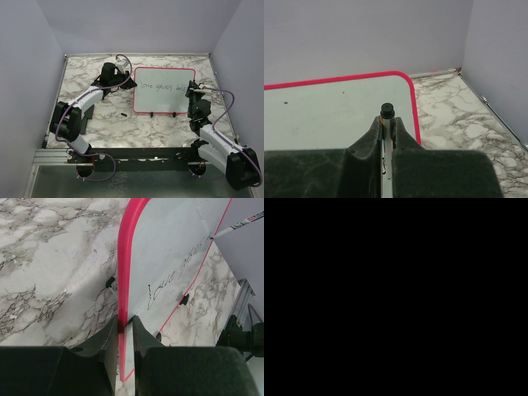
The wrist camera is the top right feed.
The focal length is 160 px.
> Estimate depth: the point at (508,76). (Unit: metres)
~0.423 metres
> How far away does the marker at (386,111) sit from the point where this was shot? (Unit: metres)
~0.114 metres
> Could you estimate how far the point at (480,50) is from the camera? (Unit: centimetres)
~51.9 centimetres
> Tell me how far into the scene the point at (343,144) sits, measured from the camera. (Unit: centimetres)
~19.4 centimetres
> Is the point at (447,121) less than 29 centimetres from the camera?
Nope
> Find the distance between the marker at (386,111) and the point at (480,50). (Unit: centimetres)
~51.9 centimetres
